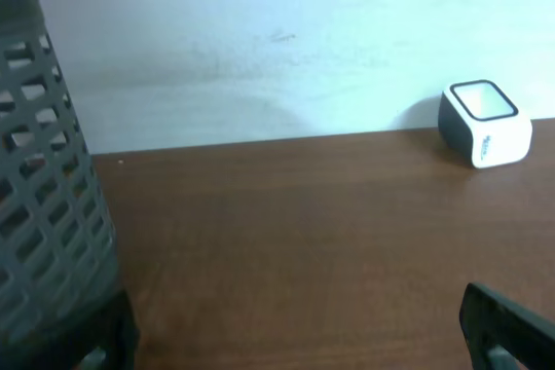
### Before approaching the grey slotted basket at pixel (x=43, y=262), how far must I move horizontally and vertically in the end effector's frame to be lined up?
Left 20.0 cm; down 9.5 cm.

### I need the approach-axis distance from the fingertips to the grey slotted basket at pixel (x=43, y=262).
Approximately 13.4 cm.

